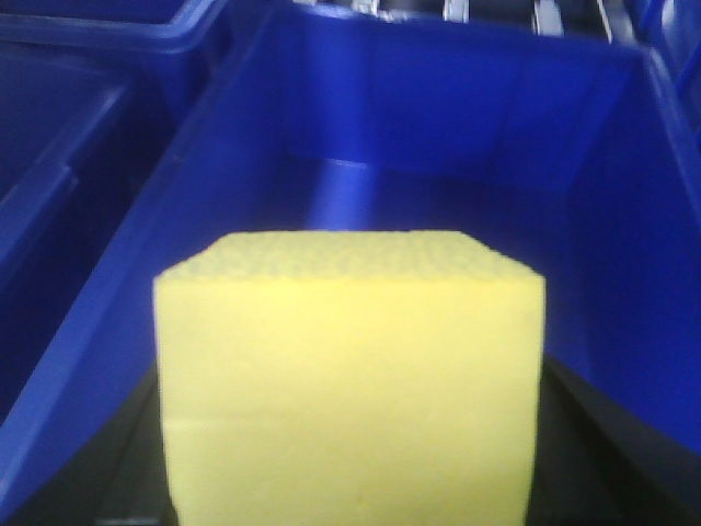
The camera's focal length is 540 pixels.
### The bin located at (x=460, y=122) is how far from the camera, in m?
0.527 metres

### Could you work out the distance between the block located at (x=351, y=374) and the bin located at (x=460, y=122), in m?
0.480 metres

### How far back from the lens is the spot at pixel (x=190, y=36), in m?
0.410 metres

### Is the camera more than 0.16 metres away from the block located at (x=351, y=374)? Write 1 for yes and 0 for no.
0

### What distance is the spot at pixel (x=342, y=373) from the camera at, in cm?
8.0 centimetres

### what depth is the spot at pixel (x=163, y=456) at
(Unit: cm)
8.5 centimetres

